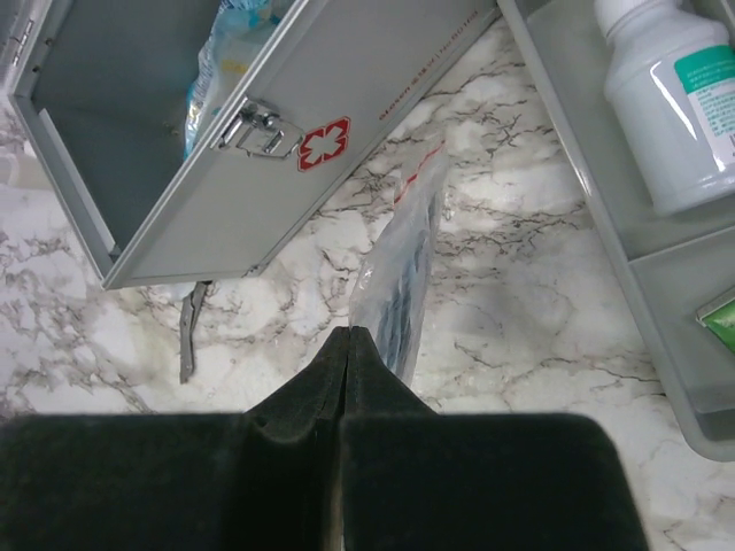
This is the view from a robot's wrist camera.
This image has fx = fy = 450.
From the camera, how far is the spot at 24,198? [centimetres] 52.7 centimeters
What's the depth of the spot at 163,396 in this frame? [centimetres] 41.8 centimeters
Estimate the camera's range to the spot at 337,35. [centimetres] 18.8 centimeters
